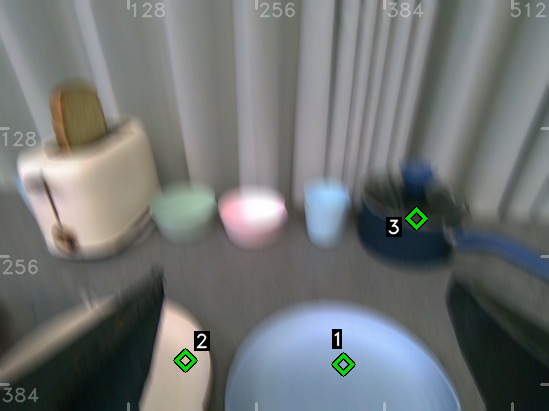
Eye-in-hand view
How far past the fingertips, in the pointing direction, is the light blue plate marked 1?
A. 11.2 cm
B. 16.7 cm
B. 16.7 cm
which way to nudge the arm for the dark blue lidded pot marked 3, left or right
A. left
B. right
B. right
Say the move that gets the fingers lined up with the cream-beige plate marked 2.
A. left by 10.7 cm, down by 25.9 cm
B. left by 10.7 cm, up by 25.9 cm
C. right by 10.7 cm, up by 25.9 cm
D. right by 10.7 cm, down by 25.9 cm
A. left by 10.7 cm, down by 25.9 cm
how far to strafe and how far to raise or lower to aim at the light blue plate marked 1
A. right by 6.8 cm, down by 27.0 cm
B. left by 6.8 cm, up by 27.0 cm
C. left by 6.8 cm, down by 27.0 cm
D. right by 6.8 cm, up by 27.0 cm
A. right by 6.8 cm, down by 27.0 cm
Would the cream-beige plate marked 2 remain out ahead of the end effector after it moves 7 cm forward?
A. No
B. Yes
B. Yes
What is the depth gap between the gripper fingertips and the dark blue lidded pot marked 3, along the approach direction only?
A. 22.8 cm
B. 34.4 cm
B. 34.4 cm
